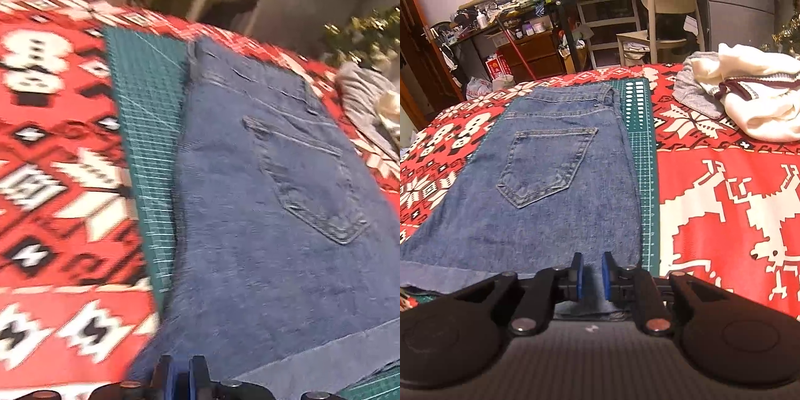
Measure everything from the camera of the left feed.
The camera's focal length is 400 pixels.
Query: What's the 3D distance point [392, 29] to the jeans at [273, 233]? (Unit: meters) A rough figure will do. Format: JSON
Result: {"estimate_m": 1.61}
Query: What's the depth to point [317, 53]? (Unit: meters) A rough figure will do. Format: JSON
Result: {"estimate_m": 1.75}
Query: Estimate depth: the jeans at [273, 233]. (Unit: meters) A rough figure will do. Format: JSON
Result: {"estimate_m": 0.28}
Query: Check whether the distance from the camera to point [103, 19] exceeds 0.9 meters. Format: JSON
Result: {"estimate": false}
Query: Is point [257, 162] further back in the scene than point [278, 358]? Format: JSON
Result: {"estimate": true}
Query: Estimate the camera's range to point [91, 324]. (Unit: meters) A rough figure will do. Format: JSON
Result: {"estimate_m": 0.19}
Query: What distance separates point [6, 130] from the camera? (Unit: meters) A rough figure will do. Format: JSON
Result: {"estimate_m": 0.26}
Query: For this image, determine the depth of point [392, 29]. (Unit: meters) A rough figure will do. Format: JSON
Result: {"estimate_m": 1.45}
